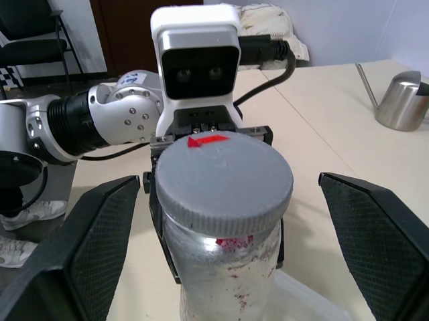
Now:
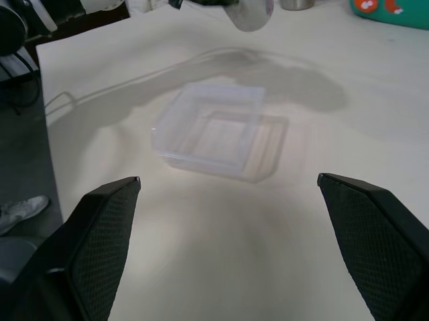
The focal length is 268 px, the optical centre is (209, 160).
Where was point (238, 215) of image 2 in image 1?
out of view
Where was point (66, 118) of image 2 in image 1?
hidden
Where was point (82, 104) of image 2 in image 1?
hidden
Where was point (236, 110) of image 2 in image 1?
[300, 291]
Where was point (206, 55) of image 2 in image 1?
hidden
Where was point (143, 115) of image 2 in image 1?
hidden
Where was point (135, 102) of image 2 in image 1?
hidden
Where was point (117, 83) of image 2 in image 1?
hidden
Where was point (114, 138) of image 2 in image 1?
[136, 271]
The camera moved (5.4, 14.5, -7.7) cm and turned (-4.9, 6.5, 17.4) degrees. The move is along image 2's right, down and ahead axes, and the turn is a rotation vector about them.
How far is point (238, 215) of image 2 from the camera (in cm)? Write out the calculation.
Match in image 1: out of view, so can't triangulate
Depth: about 25.0 cm
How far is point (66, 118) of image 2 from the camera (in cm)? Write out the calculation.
Match in image 1: hidden, so can't triangulate
Depth: about 39.8 cm
